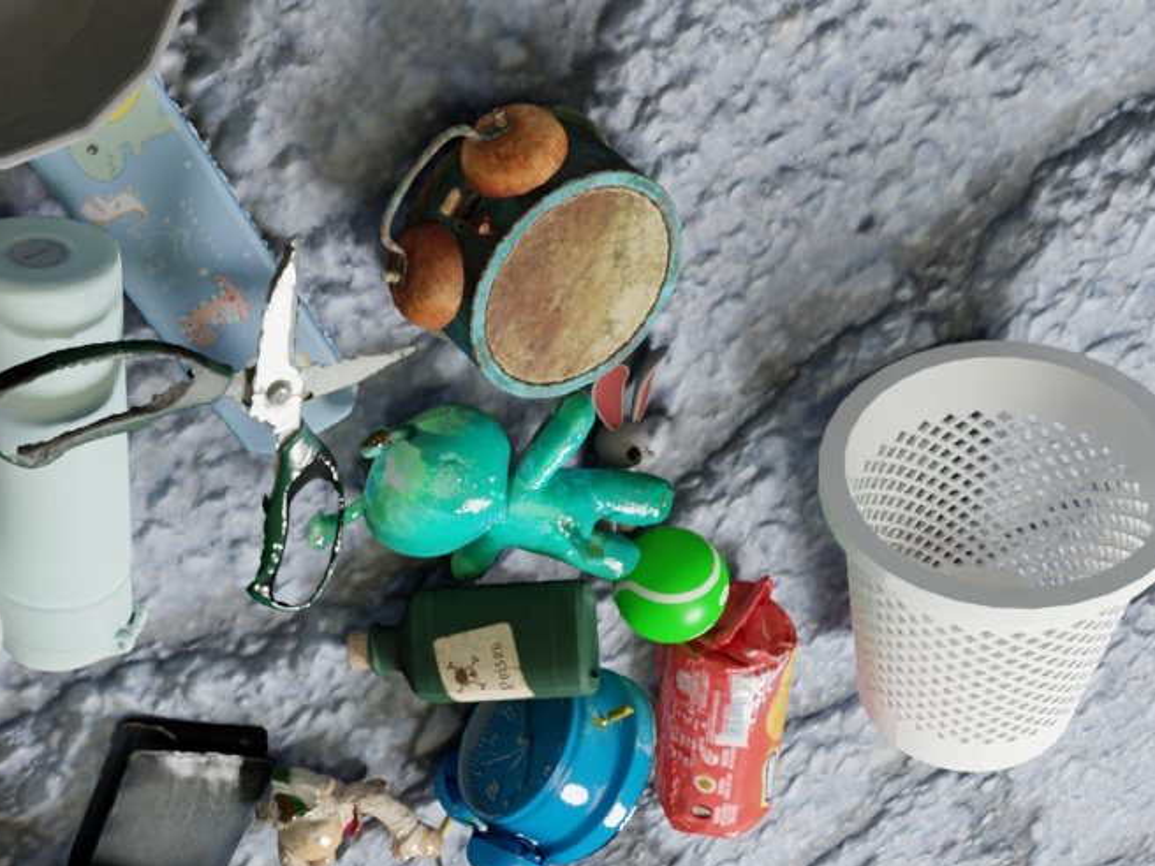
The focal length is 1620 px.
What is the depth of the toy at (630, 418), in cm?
85.7
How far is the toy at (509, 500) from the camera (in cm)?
81.5
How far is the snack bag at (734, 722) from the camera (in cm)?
98.7
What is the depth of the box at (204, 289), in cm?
70.0
